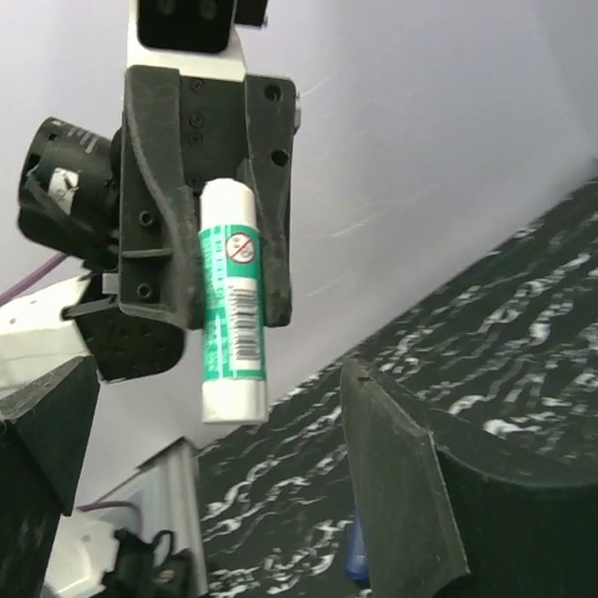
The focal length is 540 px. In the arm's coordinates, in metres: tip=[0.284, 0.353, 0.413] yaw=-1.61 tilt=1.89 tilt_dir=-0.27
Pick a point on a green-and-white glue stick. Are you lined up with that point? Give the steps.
Green-and-white glue stick: at (232, 299)
Going straight down, the gripper lands at: (236, 393)
Gap right in the image ≈ 0.010 m
Gap up in the image ≈ 0.018 m
Image right, in the arm's axes = (cos(yaw), sin(yaw)) = (cos(-1.61), sin(-1.61)) = (-0.039, -0.999)
Image up, in the arm's axes = (-sin(yaw), cos(yaw)) = (0.999, -0.039)
Move = gap right × image right + gap up × image up = 0.010 × (-0.039, -0.999) + 0.018 × (0.999, -0.039) = (0.018, -0.011) m
Goal = tip + move = (0.284, 0.353) + (0.018, -0.011) = (0.302, 0.342) m
Distance to move = √(0.018² + (-0.011)²) = 0.021 m
Lined up (within 0.02 m)? 0.021 ≥ 0.02, so no
